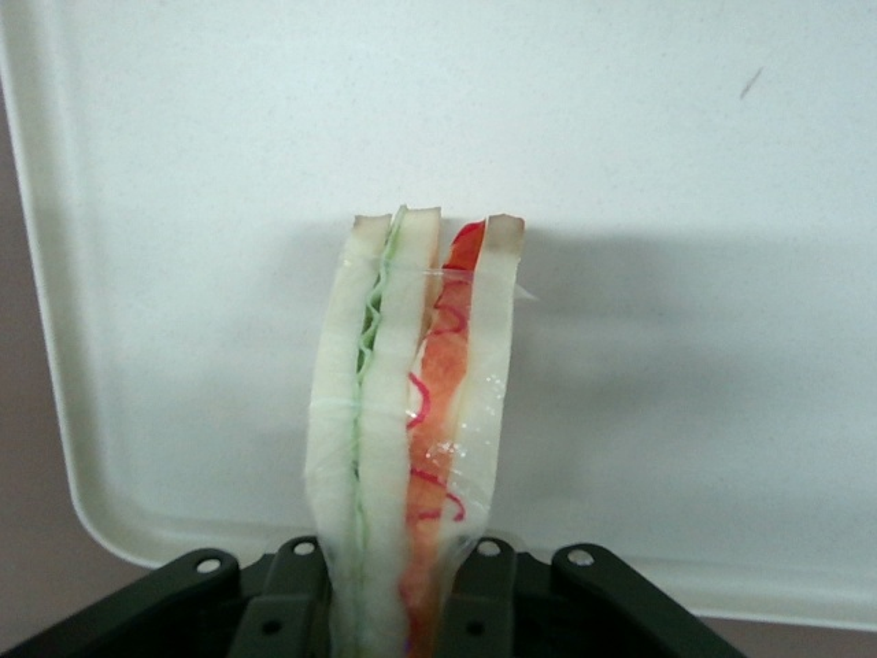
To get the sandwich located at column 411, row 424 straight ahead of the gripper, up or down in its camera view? up
